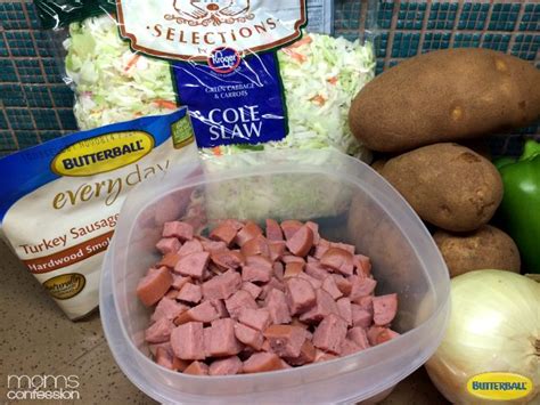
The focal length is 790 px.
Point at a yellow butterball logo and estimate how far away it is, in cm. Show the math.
Pixel: (103, 153)
Edge pixels: (51, 167), (153, 140)
Size in pixels = √((153 - 51)² + (167 - 140)²) = 106 px
Actual size ≈ 6.5 cm
Depth = focal length × actual size / size in pixels = 790 × 6.5 / 106 = 48.4 cm
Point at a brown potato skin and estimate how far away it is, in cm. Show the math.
Pixel: (447, 185)
Edge pixels: (385, 164), (499, 203)
Size in pixels = √((499 - 385)² + (203 - 164)²) = 120 px
Actual size ≈ 7.5 cm
Depth = focal length × actual size / size in pixels = 790 × 7.5 / 120 = 49.4 cm
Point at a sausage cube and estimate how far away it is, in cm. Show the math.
Pixel: (285, 339)
Edge pixels: (263, 332), (302, 343)
Size in pixels = √((302 - 263)² + (343 - 332)²) = 41 px
Actual size ≈ 2.2 cm
Depth = focal length × actual size / size in pixels = 790 × 2.2 / 41 = 42.4 cm
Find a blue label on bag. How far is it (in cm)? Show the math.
Pixel: (232, 98)
Edge pixels: (174, 75), (286, 119)
Size in pixels = √((286 - 174)² + (119 - 75)²) = 120 px
Actual size ≈ 7.8 cm
Depth = focal length × actual size / size in pixels = 790 × 7.8 / 120 = 51.4 cm
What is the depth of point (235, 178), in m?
0.520
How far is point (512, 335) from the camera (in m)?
0.451
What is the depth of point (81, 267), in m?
0.515
